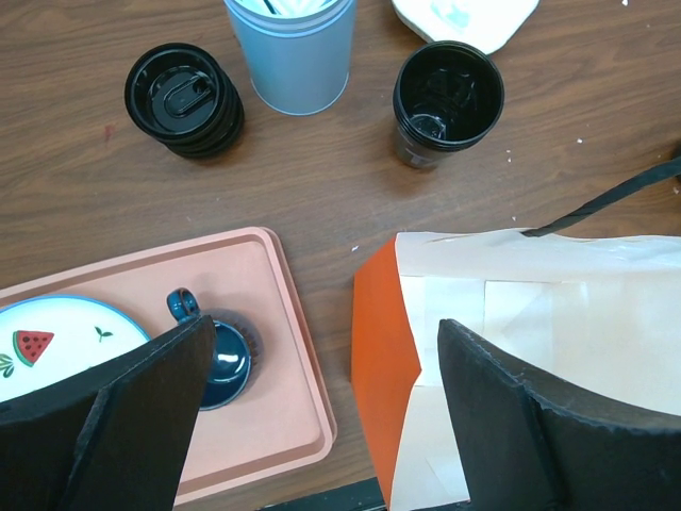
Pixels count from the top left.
Distance of the point at (164, 305) from the lens?
Options: 40.3 cm | 189.3 cm | 87.3 cm
40.3 cm
Distance of the point at (445, 197) from the lens?
Options: 24.0 cm | 7.0 cm | 44.4 cm | 12.9 cm
44.4 cm
Distance of the point at (286, 16) from the lens?
Options: 103.5 cm | 29.5 cm | 55.3 cm | 15.8 cm
29.5 cm
Distance of the point at (280, 266) from the lens?
Options: 23.3 cm | 65.6 cm | 39.1 cm | 110.1 cm
39.1 cm
Distance of the point at (229, 393) from the lens?
Options: 34.6 cm | 20.3 cm
34.6 cm
Distance of the point at (577, 461) from the lens?
Options: 24.3 cm | 12.3 cm | 3.2 cm | 6.3 cm
6.3 cm
